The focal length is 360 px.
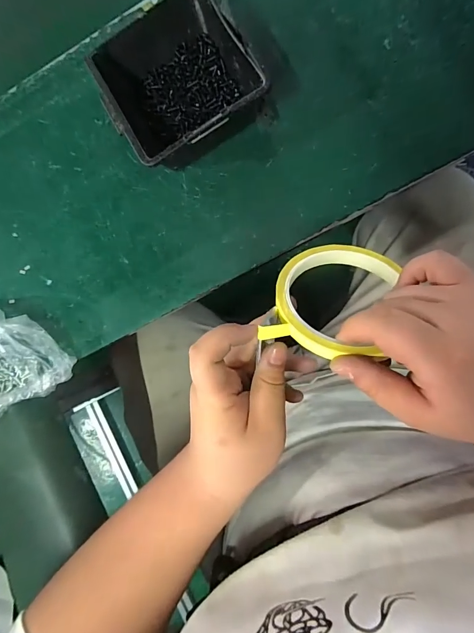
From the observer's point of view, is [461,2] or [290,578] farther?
[461,2]

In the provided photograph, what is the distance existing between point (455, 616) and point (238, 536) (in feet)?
0.640

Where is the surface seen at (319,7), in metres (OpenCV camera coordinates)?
(0.076, -0.286, 0.317)

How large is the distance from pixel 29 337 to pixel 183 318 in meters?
0.266

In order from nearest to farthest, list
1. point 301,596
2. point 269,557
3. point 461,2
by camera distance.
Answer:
point 301,596 → point 269,557 → point 461,2

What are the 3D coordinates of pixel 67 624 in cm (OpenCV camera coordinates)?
(-12.5, 22.5, 27.2)

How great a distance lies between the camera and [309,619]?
0.673ft

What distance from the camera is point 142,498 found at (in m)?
0.295

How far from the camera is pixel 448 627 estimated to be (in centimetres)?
17.8

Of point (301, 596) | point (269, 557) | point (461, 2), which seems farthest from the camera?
point (461, 2)

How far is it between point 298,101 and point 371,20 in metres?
0.094

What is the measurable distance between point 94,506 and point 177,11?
47.5 centimetres

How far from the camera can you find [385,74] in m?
0.309

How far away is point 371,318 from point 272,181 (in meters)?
0.186

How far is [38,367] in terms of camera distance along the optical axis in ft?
1.144

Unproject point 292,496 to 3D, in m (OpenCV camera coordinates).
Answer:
(0.045, 0.146, 0.302)

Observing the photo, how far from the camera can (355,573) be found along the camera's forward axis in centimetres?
22.4

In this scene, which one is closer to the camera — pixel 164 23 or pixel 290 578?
pixel 290 578

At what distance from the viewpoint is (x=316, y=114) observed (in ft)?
1.043

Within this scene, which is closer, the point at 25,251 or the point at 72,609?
the point at 72,609

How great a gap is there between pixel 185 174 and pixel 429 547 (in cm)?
33.8

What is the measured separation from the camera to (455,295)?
0.669 ft

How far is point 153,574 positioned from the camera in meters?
0.265
